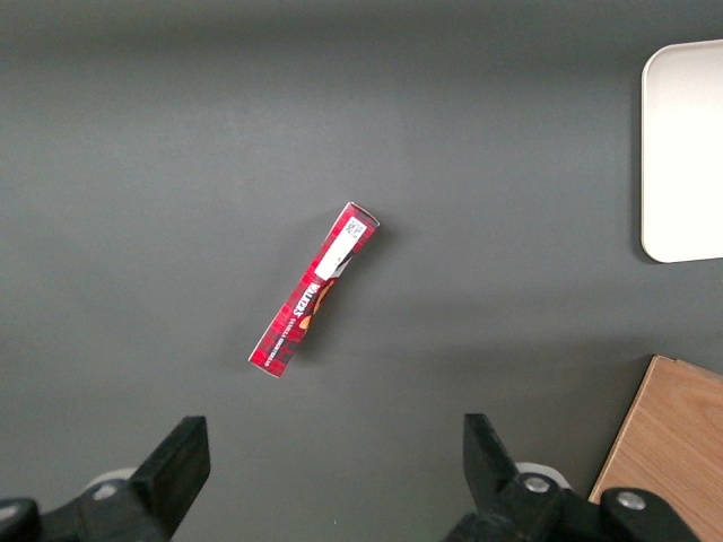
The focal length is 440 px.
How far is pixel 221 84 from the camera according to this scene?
0.53 meters

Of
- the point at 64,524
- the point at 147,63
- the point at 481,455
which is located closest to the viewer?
the point at 64,524

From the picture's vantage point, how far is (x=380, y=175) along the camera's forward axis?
0.54m

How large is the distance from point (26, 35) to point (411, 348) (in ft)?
1.96

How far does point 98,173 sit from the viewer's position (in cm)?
54.0

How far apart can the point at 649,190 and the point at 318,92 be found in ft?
1.41

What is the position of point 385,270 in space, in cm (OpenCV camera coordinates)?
(2.7, -0.8, 56.1)

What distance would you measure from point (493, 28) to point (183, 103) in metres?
0.38

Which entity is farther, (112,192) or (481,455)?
(112,192)

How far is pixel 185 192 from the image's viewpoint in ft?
1.79

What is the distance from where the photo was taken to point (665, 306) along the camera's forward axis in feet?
1.88

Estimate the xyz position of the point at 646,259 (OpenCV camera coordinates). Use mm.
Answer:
(365, -23, 564)

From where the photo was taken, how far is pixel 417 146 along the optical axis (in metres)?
0.54

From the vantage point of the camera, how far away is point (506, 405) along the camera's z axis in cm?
59.7

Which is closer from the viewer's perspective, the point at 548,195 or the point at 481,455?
the point at 481,455

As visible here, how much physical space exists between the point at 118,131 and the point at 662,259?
70.3 cm

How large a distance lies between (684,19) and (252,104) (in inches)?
20.61

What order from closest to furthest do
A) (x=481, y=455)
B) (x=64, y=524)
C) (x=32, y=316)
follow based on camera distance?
1. (x=64, y=524)
2. (x=481, y=455)
3. (x=32, y=316)

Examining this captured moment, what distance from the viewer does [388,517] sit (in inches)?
24.57

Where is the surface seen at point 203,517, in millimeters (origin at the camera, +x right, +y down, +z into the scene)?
(-232, 348, 628)

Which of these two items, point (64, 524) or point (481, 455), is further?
point (481, 455)

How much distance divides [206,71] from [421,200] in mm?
303

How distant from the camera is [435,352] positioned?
1.910ft
